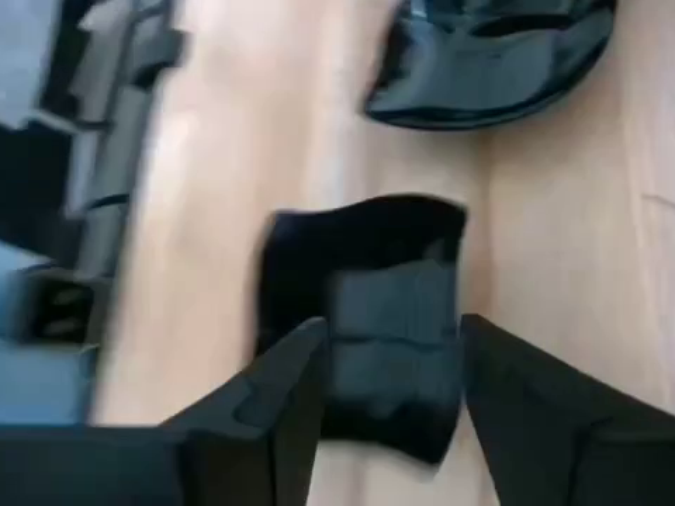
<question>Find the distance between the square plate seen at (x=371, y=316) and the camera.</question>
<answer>Close to 148 mm.</answer>
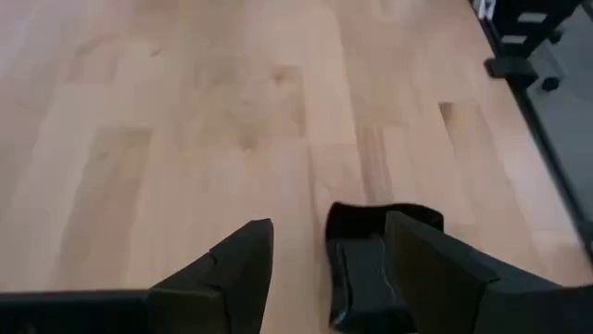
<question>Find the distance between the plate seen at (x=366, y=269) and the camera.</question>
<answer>Close to 205 mm.</answer>
